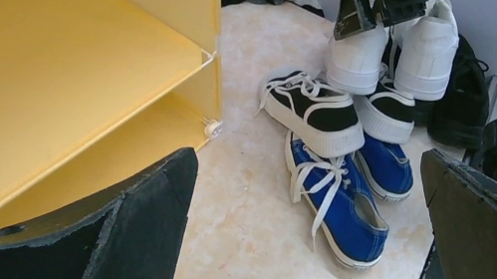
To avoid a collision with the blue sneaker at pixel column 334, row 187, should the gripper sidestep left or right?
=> left
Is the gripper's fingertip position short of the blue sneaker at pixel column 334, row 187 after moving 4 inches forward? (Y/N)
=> Y
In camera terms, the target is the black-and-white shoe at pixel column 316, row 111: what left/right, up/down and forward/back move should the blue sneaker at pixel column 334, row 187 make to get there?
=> left 0.9 inches, up 4.0 inches, forward 0.0 inches
